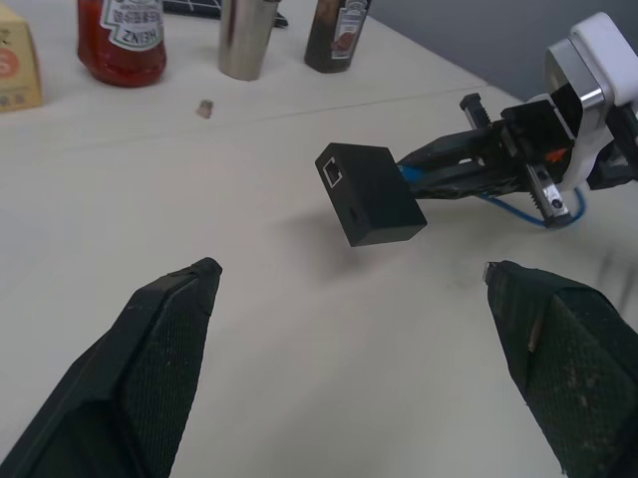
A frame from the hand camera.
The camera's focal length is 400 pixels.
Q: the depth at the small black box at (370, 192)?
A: About 206mm.
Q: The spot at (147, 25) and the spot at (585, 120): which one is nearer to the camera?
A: The spot at (585, 120).
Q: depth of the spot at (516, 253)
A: About 303mm.
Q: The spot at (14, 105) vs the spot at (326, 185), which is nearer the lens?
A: The spot at (326, 185).
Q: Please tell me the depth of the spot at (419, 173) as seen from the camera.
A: About 241mm.
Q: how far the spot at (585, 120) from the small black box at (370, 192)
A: About 116mm.
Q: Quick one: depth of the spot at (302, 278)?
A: About 232mm.
